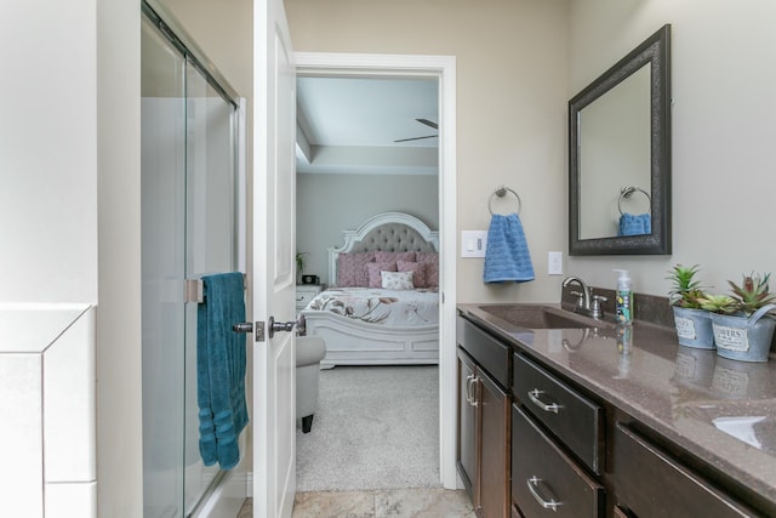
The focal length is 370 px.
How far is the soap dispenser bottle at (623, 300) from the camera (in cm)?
134.3
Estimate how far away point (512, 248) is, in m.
1.82
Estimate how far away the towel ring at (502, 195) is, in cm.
191.8
